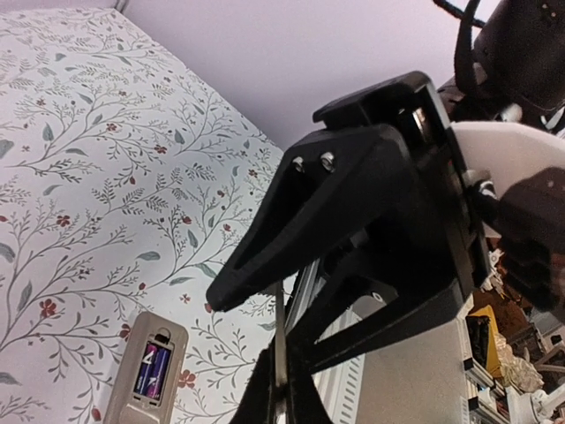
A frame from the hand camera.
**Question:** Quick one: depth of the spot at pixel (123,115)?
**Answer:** 0.374m.

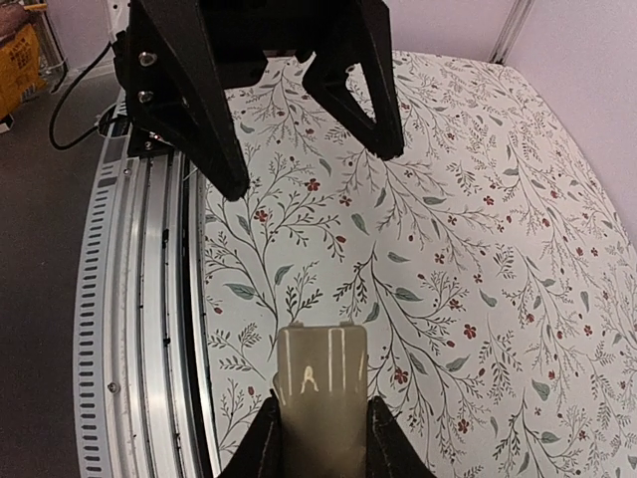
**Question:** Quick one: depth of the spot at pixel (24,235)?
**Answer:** 0.338m.

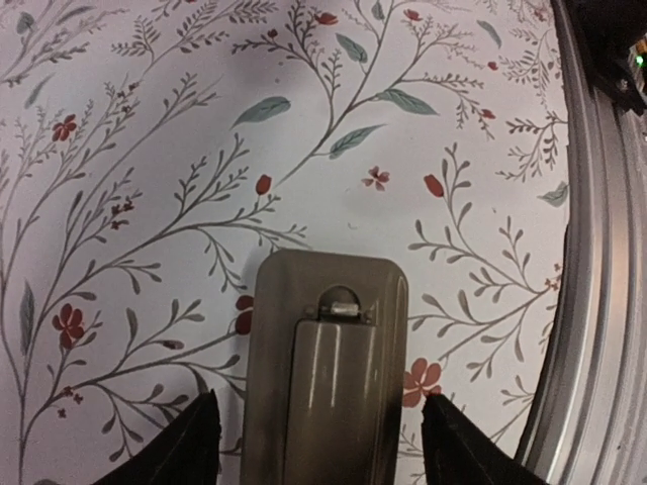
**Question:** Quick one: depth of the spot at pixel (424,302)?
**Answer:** 0.124m.

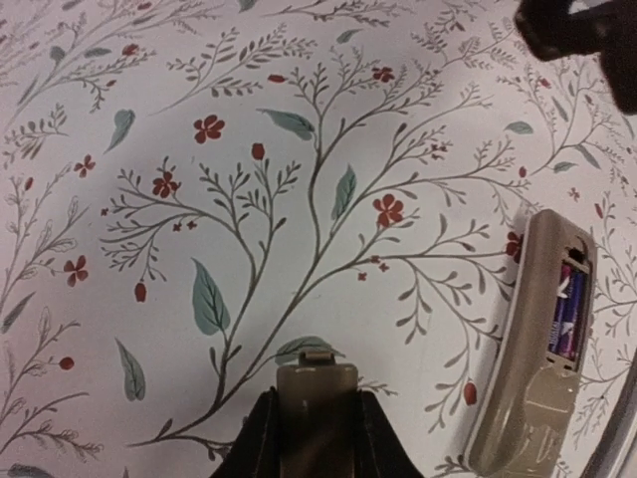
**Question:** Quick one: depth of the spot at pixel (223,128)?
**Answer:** 0.158m.

